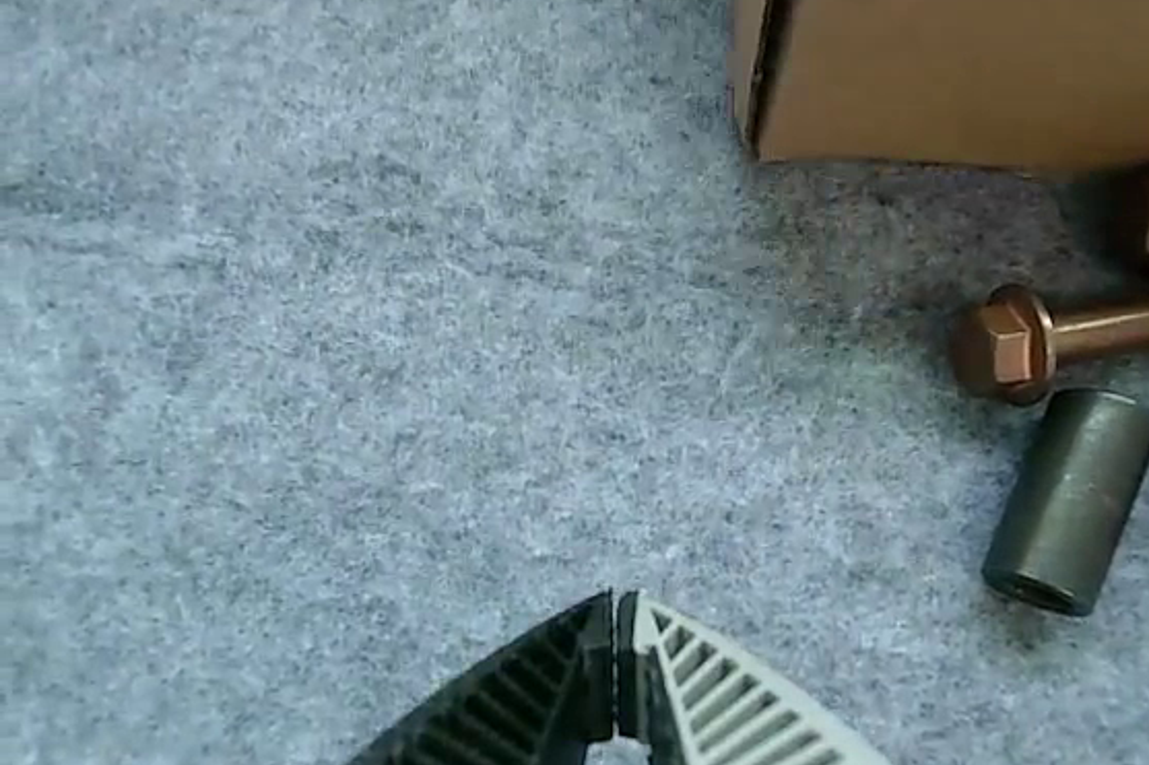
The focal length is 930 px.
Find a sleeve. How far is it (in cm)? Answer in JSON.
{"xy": [1071, 500], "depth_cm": 14.0}
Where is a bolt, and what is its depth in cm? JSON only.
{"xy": [1125, 322], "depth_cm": 15.0}
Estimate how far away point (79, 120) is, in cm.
16.0
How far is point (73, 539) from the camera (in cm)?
14.7
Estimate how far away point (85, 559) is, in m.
0.146
